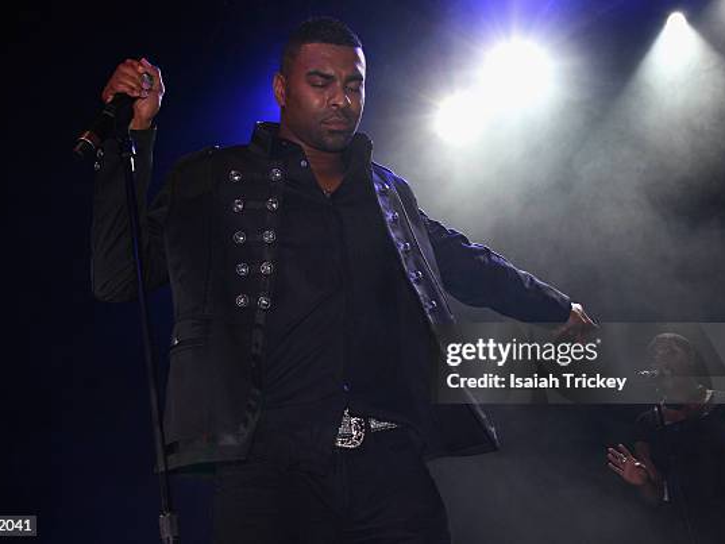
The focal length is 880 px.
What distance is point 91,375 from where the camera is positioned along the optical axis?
5.05 metres

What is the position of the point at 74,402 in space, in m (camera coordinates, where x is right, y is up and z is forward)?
(-1.64, -0.74, 5.00)

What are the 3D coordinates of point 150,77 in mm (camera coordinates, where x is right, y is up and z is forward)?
(-489, 448, 2030)

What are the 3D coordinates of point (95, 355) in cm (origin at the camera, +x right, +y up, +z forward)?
(-154, -48, 506)

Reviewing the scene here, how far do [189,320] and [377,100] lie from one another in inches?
155

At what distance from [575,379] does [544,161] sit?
1.47 meters

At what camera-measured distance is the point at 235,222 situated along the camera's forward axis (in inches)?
87.3

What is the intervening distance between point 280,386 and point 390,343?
32 centimetres

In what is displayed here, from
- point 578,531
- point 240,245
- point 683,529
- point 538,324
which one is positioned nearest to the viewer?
point 240,245

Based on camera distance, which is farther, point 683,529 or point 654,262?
point 654,262

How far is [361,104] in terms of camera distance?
245 centimetres

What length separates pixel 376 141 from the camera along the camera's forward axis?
5774 mm

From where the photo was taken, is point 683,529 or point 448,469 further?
point 448,469

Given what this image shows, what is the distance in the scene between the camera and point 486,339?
17.9 ft

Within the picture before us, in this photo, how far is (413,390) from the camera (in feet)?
7.07

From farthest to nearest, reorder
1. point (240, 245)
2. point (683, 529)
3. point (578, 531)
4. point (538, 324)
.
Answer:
point (578, 531), point (683, 529), point (538, 324), point (240, 245)

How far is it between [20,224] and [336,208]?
321cm

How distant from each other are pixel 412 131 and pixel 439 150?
224 mm

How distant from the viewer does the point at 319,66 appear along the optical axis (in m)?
2.46

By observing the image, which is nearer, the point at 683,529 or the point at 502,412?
the point at 683,529

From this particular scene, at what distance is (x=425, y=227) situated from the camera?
8.76ft

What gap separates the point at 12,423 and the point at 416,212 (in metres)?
3.25

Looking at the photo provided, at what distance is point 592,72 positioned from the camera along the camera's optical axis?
5878mm
